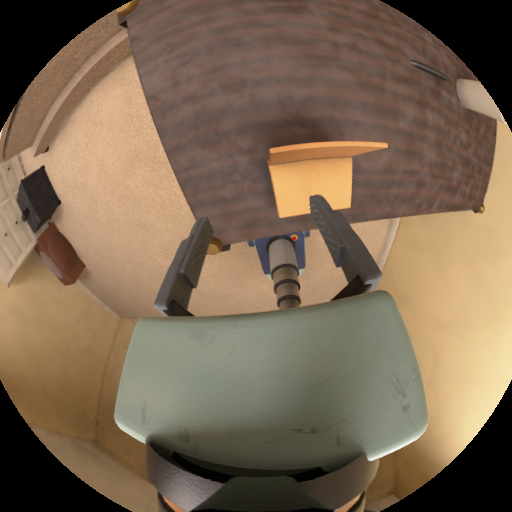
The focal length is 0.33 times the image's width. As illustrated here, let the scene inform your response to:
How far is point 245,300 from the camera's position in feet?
6.675

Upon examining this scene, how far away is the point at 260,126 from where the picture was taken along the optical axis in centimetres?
22.8

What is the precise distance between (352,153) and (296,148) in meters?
0.110

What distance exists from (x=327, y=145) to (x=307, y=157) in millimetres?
75

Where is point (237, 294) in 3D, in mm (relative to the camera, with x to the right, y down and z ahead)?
(-215, 446, 1944)

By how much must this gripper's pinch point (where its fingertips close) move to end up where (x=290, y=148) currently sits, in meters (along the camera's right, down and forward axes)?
(0.030, -0.068, 0.007)

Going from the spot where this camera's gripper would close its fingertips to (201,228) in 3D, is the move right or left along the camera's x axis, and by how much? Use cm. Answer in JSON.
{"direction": "left", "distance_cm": 4.2}

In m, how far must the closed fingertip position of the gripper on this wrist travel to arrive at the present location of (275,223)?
0.240

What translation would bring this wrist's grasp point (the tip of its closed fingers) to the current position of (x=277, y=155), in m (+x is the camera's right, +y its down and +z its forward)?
(0.020, -0.072, 0.027)

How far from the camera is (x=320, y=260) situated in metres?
1.561

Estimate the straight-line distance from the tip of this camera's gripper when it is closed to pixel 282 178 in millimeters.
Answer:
152

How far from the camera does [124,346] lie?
7.531ft

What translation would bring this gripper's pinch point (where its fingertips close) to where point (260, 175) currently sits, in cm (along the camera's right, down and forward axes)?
(0.6, -11.5, 16.1)

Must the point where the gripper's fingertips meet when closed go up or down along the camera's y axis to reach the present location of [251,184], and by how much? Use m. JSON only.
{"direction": "up", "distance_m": 0.101}

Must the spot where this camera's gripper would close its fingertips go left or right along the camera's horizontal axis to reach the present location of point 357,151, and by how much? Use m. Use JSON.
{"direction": "right", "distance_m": 0.126}

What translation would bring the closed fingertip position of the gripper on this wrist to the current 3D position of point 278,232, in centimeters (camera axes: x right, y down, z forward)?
(4.9, -2.0, 25.1)

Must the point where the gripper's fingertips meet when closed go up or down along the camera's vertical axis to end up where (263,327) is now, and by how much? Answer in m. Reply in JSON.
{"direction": "down", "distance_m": 0.051}

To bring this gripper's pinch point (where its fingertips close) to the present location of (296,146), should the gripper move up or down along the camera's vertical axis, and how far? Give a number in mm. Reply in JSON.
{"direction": "up", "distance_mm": 70}

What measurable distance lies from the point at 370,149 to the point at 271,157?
0.398ft

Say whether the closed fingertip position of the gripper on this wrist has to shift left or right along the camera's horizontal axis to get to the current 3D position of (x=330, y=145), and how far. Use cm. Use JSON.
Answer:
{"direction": "right", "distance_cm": 7.0}
